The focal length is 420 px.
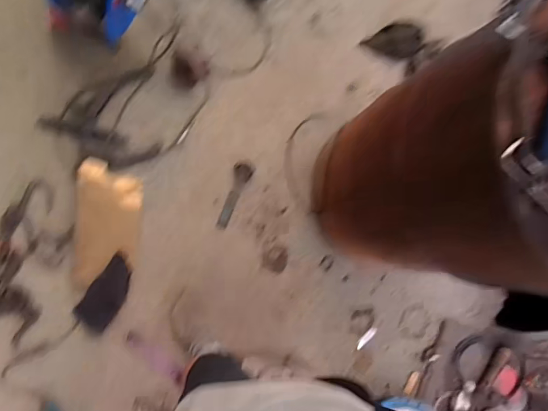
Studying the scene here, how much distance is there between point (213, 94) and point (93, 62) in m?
0.40

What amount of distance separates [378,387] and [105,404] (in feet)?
3.28

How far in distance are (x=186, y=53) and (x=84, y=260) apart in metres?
0.74

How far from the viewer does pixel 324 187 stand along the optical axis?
142.4 centimetres

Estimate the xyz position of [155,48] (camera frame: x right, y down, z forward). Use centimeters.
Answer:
(-38.9, -50.8, 137.7)

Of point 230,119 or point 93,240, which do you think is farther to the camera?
point 230,119

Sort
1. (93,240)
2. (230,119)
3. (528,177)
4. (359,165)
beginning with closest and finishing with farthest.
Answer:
1. (528,177)
2. (359,165)
3. (93,240)
4. (230,119)

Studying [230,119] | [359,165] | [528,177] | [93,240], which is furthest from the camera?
[230,119]

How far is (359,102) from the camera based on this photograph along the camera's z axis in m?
1.57

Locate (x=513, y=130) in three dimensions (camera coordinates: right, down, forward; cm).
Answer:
(34.7, -10.7, 65.9)

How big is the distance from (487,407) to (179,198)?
1418 mm

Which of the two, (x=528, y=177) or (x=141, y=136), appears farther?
(x=141, y=136)

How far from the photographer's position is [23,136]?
1331 mm

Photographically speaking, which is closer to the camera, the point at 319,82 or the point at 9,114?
the point at 9,114

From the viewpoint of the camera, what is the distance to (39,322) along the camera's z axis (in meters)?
1.29

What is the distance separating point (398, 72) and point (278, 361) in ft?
3.78

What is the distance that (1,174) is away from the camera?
4.361 ft

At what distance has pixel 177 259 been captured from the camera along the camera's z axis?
4.539 ft

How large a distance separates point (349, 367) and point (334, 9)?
1321mm

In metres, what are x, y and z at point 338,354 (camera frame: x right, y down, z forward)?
(0.235, 0.553, 1.544)

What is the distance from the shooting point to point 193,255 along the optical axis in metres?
1.40

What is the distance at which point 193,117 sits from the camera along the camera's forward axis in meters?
1.43

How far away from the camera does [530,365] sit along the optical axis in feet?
5.80
